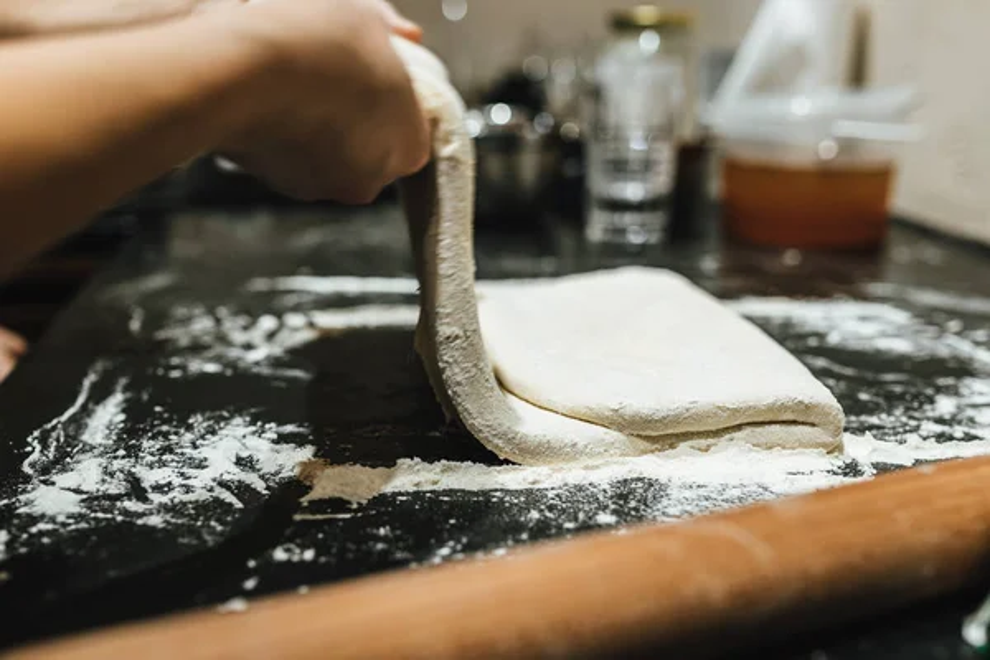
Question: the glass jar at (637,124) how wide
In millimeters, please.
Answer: 79 mm.

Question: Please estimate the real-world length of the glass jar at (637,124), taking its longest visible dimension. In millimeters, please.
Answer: 179 mm.

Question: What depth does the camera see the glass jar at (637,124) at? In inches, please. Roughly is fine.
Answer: 42 in.

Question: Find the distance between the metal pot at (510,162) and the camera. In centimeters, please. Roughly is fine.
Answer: 116 cm.

